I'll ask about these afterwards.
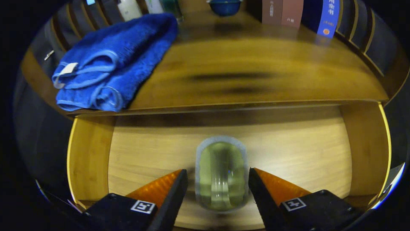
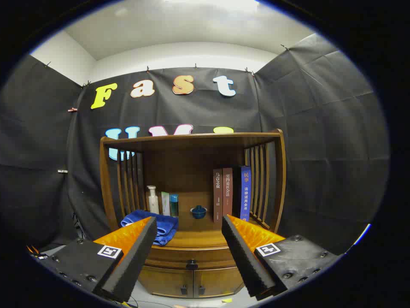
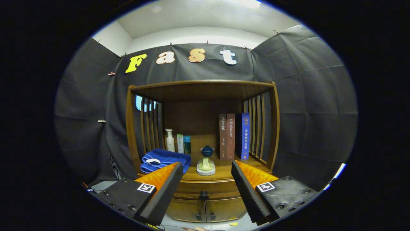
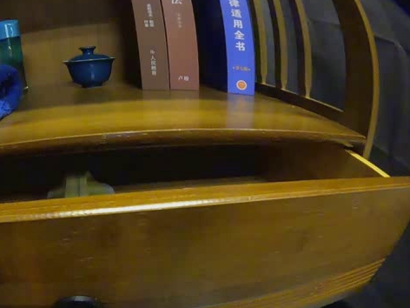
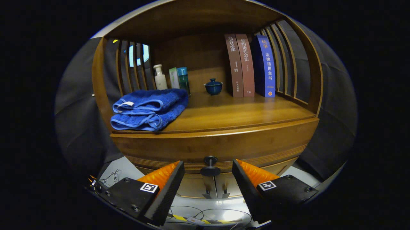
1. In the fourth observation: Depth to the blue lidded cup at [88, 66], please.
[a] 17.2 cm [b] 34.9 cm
[b] 34.9 cm
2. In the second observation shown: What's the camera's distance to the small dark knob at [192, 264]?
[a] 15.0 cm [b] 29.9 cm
[b] 29.9 cm
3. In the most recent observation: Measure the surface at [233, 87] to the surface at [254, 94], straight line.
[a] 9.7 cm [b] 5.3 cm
[a] 9.7 cm
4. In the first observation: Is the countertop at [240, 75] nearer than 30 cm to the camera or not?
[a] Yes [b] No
[a] Yes
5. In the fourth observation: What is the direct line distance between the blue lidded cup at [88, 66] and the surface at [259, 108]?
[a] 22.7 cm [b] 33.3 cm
[a] 22.7 cm
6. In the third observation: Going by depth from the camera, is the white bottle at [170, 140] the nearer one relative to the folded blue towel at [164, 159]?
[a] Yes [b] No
[b] No
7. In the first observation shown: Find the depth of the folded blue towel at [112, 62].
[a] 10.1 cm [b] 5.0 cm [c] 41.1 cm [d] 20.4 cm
[a] 10.1 cm
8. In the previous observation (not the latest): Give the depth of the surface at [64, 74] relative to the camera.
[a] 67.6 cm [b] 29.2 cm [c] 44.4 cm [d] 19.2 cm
[c] 44.4 cm
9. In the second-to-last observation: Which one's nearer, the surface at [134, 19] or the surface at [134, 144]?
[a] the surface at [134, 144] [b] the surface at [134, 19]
[a] the surface at [134, 144]
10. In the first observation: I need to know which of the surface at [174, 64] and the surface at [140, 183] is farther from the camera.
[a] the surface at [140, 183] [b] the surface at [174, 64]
[a] the surface at [140, 183]
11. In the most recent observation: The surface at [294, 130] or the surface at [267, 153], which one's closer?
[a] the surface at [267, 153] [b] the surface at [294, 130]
[b] the surface at [294, 130]
